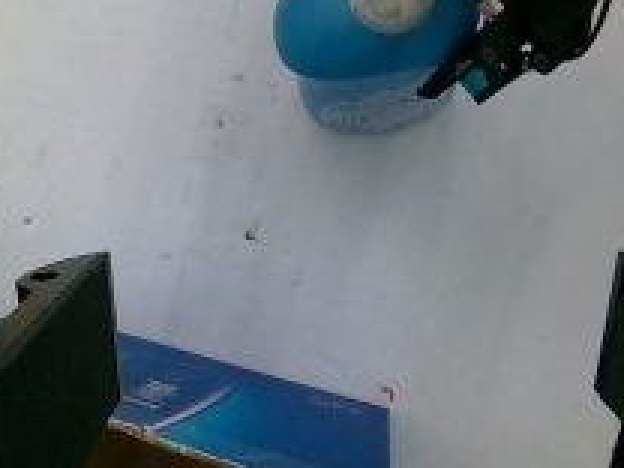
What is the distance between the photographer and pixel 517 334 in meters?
0.41

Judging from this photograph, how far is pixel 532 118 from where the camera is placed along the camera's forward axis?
413mm

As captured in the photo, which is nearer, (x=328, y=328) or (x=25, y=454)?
(x=25, y=454)

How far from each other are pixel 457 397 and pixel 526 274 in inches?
3.54

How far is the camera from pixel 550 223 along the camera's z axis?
411 mm

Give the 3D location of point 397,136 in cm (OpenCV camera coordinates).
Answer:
(5.4, -6.1, 42.0)

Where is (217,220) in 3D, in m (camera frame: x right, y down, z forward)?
(-0.063, -0.008, 0.432)

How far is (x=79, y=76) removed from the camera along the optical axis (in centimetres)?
44.2

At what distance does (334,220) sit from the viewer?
0.42 m

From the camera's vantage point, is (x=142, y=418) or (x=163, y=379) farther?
(x=163, y=379)

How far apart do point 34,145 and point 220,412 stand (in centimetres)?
24.1

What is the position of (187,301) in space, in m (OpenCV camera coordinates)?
(-0.083, 0.046, 0.433)

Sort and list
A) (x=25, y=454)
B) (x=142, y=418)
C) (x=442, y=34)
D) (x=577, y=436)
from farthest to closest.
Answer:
(x=577, y=436)
(x=142, y=418)
(x=442, y=34)
(x=25, y=454)

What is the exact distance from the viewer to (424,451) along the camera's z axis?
1.368ft

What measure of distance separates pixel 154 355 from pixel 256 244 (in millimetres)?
96

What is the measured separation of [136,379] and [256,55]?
0.723 ft

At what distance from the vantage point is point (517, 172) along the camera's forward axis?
1.356 ft

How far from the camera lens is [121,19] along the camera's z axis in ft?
1.44

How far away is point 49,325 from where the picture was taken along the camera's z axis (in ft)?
0.26

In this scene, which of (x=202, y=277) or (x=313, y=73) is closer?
(x=313, y=73)

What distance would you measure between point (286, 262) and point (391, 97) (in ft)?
0.50

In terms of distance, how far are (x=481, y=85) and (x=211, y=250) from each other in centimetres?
22.2

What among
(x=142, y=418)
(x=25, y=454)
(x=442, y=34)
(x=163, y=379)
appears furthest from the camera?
(x=163, y=379)
